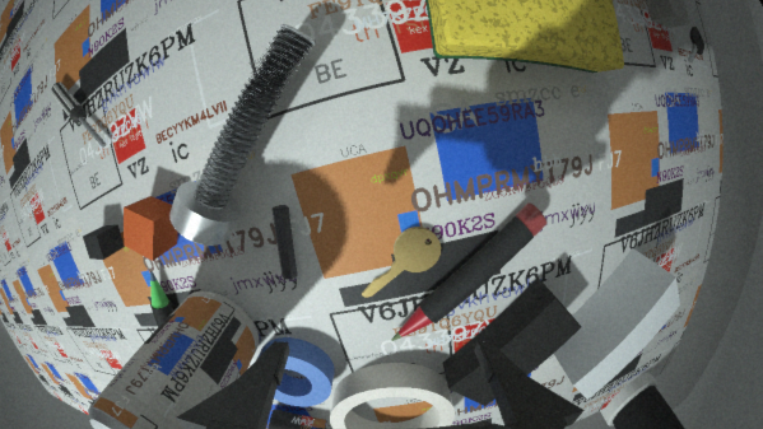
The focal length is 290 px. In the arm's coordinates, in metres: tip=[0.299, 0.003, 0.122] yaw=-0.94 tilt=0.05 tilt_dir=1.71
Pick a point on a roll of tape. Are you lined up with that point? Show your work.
Roll of tape: pixel (391, 386)
Going straight down, the gripper lands at: (382, 266)
Error right in the picture ≈ 0.012 m
Error up in the picture ≈ -0.080 m
Picture right, in the arm's axes = (cos(yaw), sin(yaw)) = (cos(-0.94), sin(-0.94)) = (0.590, -0.808)
Picture up, in the arm's axes = (-sin(yaw), cos(yaw)) = (0.808, 0.590)
Move = error right · picture right + error up · picture up = 0.012 · (0.590, -0.808) + (-0.080) · (0.808, 0.590) = (-0.058, -0.057) m
Target = tip + move = (0.299, 0.003) + (-0.058, -0.057) = (0.241, -0.054) m
Length of the move = √((-0.058)² + (-0.057)²) = 0.081 m
Lined up (within 0.02 m)? 0.081 ≥ 0.02, so no
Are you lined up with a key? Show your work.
Key: pixel (409, 256)
Going straight down, the gripper lands at: (382, 266)
Error right in the picture ≈ 0.015 m
Error up in the picture ≈ 0.009 m
Picture right, in the arm's axes = (cos(yaw), sin(yaw)) = (cos(-0.94), sin(-0.94)) = (0.590, -0.808)
Picture up, in the arm's axes = (-sin(yaw), cos(yaw)) = (0.808, 0.590)
Move = error right · picture right + error up · picture up = 0.015 · (0.590, -0.808) + 0.009 · (0.808, 0.590) = (0.016, -0.007) m
Target = tip + move = (0.299, 0.003) + (0.016, -0.007) = (0.315, -0.004) m
Length of the move = √(0.016² + (-0.007)²) = 0.017 m
Lined up (within 0.02 m)? 0.017 < 0.02, so yes
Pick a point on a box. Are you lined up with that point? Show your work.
Box: pixel (517, 337)
Going straight down, the gripper lands at: (382, 266)
Error right in the picture ≈ 0.086 m
Error up in the picture ≈ -0.035 m
Picture right, in the arm's axes = (cos(yaw), sin(yaw)) = (cos(-0.94), sin(-0.94)) = (0.590, -0.808)
Picture up, in the arm's axes = (-sin(yaw), cos(yaw)) = (0.808, 0.590)
Move = error right · picture right + error up · picture up = 0.086 · (0.590, -0.808) + (-0.035) · (0.808, 0.590) = (0.022, -0.090) m
Target = tip + move = (0.299, 0.003) + (0.022, -0.090) = (0.321, -0.087) m
Length of the move = √(0.022² + (-0.090)²) = 0.093 m
Lined up (within 0.02 m)? 0.093 ≥ 0.02, so no
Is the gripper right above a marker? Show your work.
Marker: pixel (477, 270)
Going straight down, the gripper lands at: (382, 266)
Error right in the picture ≈ 0.053 m
Error up in the picture ≈ 0.007 m
Picture right, in the arm's axes = (cos(yaw), sin(yaw)) = (cos(-0.94), sin(-0.94)) = (0.590, -0.808)
Picture up, in the arm's axes = (-sin(yaw), cos(yaw)) = (0.808, 0.590)
Move = error right · picture right + error up · picture up = 0.053 · (0.590, -0.808) + 0.007 · (0.808, 0.590) = (0.037, -0.039) m
Target = tip + move = (0.299, 0.003) + (0.037, -0.039) = (0.336, -0.036) m
Length of the move = √(0.037² + (-0.039)²) = 0.054 m
Lined up (within 0.02 m)? 0.054 ≥ 0.02, so no
